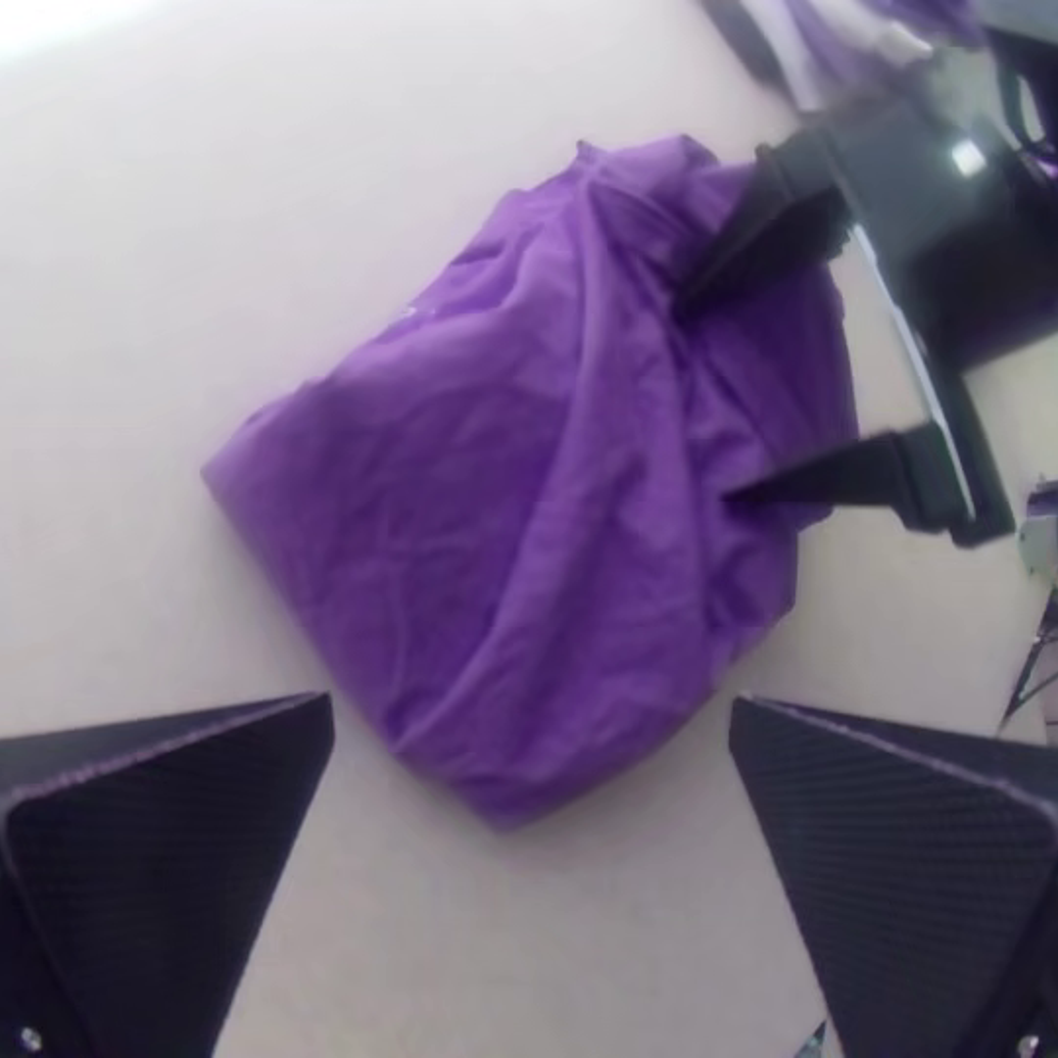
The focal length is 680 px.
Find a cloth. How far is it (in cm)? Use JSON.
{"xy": [528, 578], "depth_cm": 22.6}
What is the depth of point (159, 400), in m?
0.221
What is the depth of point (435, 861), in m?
0.253
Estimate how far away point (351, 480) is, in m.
0.211
